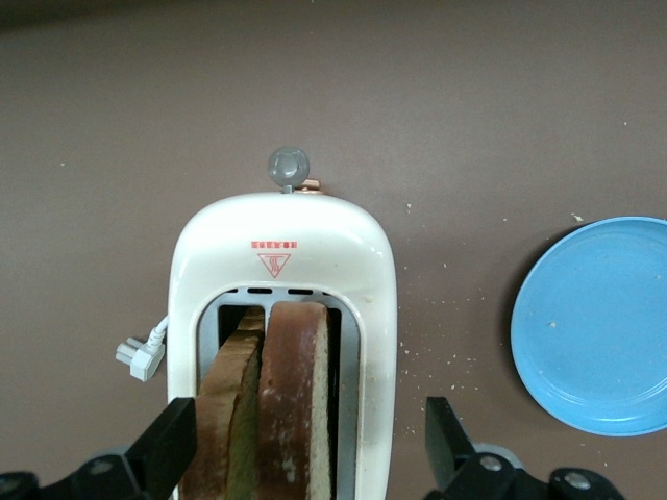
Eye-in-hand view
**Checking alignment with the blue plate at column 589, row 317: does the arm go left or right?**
Hmm, right.

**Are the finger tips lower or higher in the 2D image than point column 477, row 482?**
The finger tips are higher in the 2D image.

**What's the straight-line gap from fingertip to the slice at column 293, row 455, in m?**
That's about 0.03 m.

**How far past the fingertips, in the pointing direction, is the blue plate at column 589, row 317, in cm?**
20 cm.

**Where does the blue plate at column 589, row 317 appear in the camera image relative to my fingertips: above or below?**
The blue plate at column 589, row 317 appears above the fingertips in the camera image.

